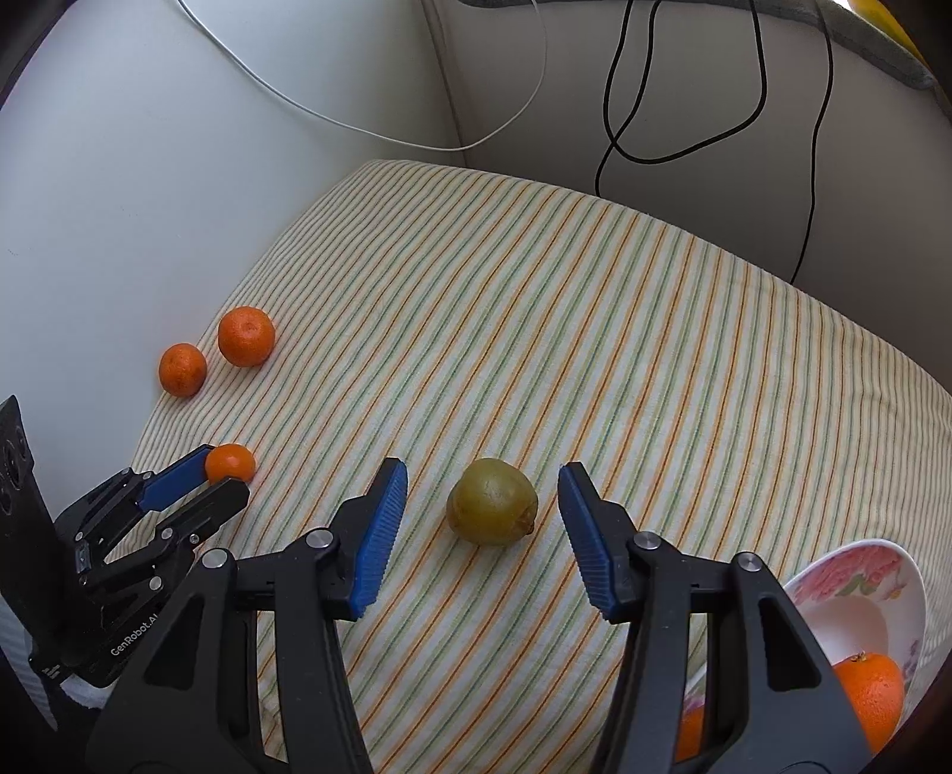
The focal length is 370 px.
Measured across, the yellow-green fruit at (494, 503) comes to 31 mm.
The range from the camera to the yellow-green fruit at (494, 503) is 117 mm.
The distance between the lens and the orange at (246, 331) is 181 mm.
